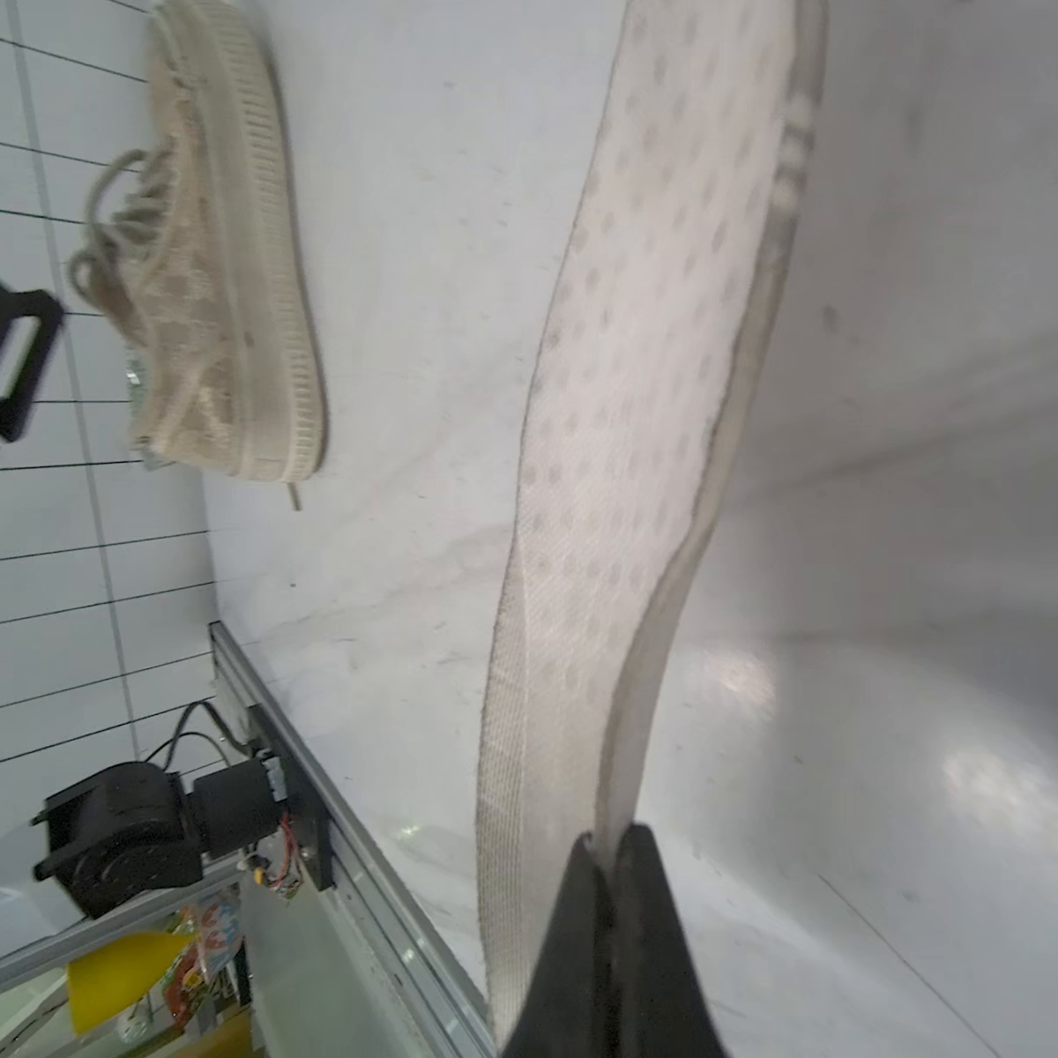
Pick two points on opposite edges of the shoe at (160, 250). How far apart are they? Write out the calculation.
True size ≈ 12.1 cm
Edge pixels: (68, 265), (292, 231)
Size in pixels = √((292 - 68)² + (265 - 231)²) = 227 px
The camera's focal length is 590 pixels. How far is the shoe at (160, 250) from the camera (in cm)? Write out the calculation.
Depth = focal length × true size / size in pixels = 590 × 12.1 / 227 = 31.4 cm
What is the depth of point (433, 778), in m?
0.30
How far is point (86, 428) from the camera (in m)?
0.61
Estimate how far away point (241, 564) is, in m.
0.56
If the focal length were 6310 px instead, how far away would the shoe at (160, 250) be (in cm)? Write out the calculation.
Depth = focal length × true size / size in pixels = 6310 × 12.1 / 227 = 336.3 cm
